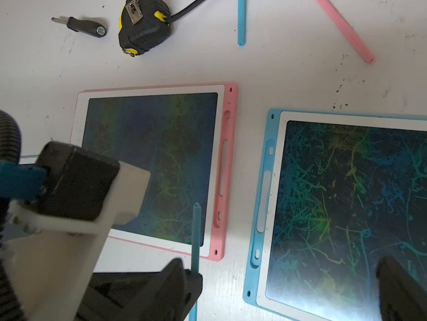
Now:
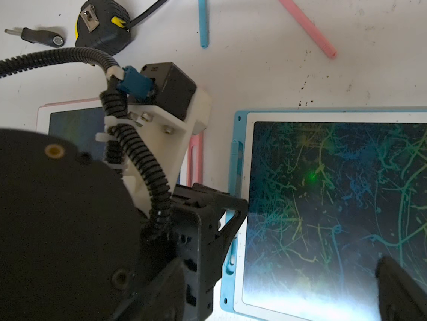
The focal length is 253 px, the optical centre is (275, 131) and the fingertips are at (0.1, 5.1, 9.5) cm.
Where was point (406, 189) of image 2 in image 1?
out of view
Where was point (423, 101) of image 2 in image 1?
out of view
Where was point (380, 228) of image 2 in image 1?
[411, 236]
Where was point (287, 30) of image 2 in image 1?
[325, 33]
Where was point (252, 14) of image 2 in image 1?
[291, 16]
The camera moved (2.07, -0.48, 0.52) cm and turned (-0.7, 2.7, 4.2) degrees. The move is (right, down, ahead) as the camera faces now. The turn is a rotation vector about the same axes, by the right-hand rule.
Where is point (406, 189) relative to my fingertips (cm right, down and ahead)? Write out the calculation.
Same point in image 1: out of view, so can't triangulate
Depth by eye ~ 21.0 cm
Right of the camera ~ 10.9 cm
Down from the camera ~ 4.5 cm
Offset = (right, down, depth) - fingertips = (10.9, 4.5, 21.0) - (0.1, 5.1, 9.5) = (10.8, -0.6, 11.5) cm
Between the fingers? no
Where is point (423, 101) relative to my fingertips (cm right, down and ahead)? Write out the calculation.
Same point in image 1: out of view, so can't triangulate
Depth by eye ~ 21.8 cm
Right of the camera ~ 12.8 cm
Down from the camera ~ -2.4 cm
Offset = (right, down, depth) - fingertips = (12.8, -2.4, 21.8) - (0.1, 5.1, 9.5) = (12.7, -7.5, 12.3) cm
Between the fingers? no
